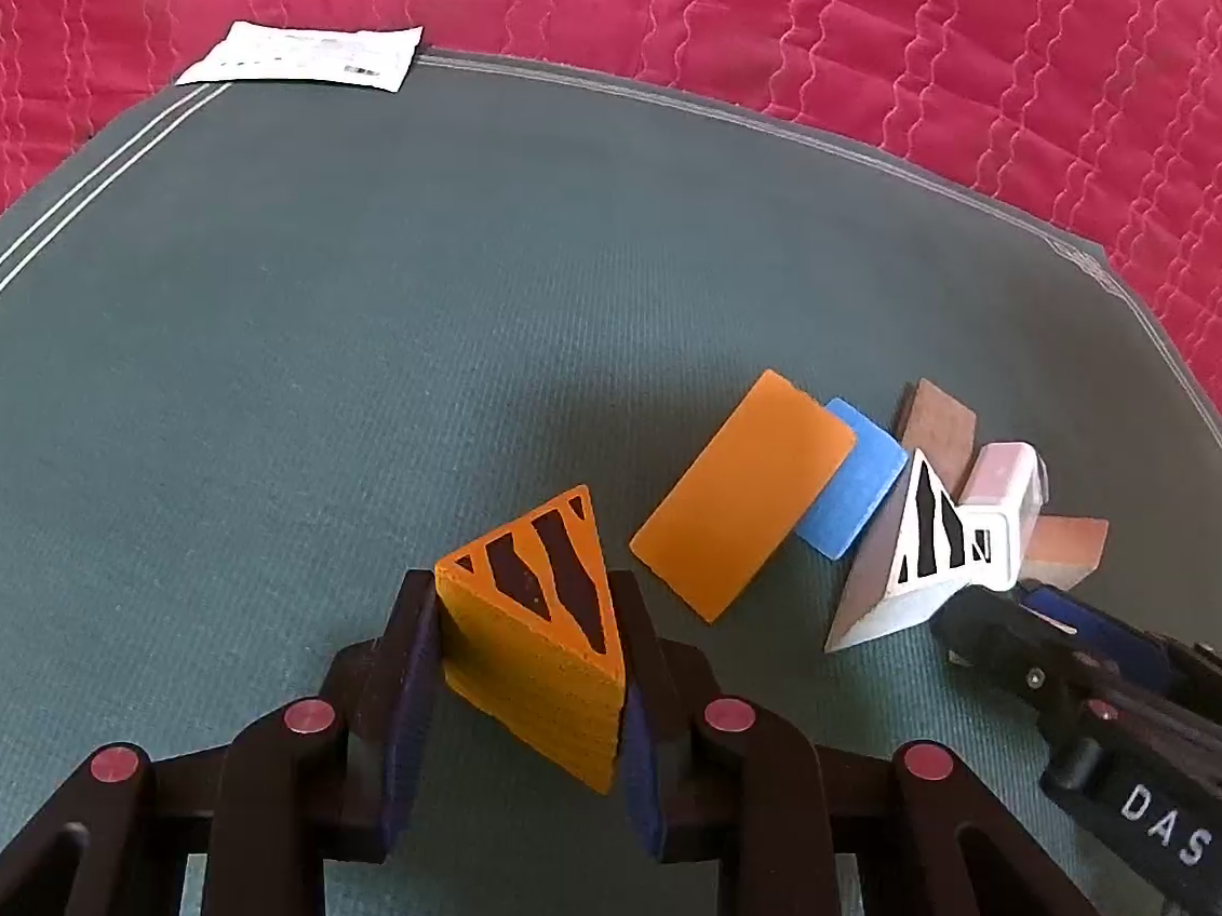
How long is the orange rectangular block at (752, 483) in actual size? Around 58 mm.
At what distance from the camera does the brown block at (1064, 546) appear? Around 163 mm.
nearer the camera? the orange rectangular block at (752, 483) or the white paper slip The orange rectangular block.
